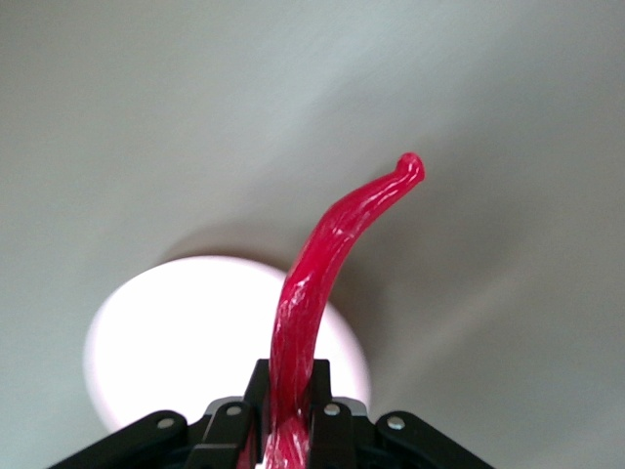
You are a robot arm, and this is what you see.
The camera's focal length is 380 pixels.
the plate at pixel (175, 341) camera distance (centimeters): 28.4
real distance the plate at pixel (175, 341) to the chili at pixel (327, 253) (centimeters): 18.6
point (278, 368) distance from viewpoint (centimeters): 14.4
